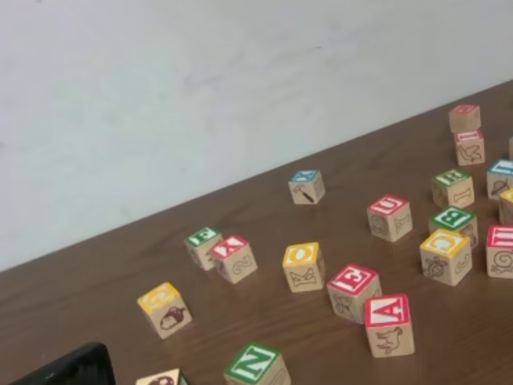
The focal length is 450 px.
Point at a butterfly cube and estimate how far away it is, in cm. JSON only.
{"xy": [386, 320], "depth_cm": 29.9}
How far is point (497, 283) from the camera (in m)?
0.346
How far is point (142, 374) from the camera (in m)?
0.350
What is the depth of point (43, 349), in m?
0.405
